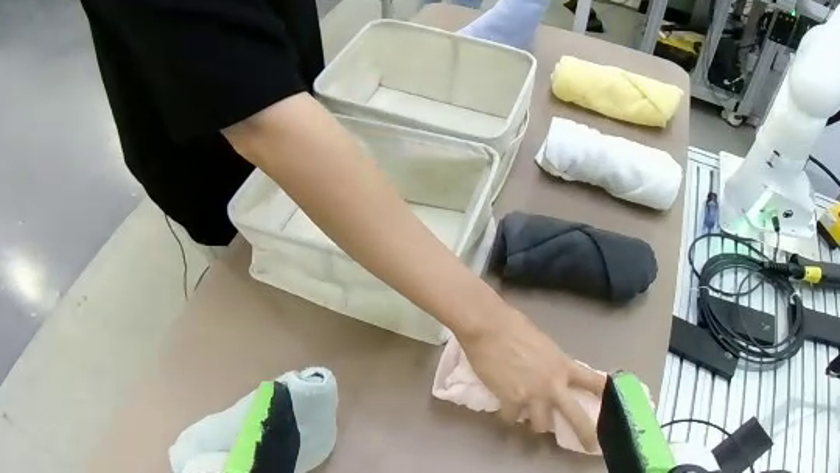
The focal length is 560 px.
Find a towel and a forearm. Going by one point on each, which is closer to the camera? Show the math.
Towel: at (641, 175), depth ≈ 77.3 cm
Forearm: at (296, 140), depth ≈ 46.7 cm
Depths: 46.7 < 77.3
Closer: forearm
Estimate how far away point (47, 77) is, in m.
2.560
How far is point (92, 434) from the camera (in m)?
1.384
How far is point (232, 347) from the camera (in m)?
0.646
